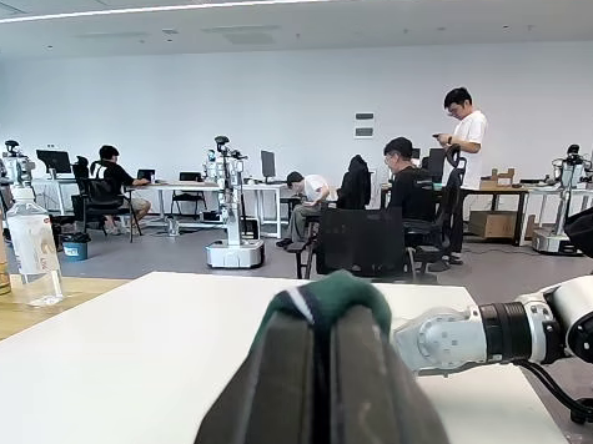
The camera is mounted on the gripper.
<question>Along its longest axis, how long is the bottle located at (29, 225)? No need to be exact.</question>
<answer>Approx. 22 centimeters.</answer>
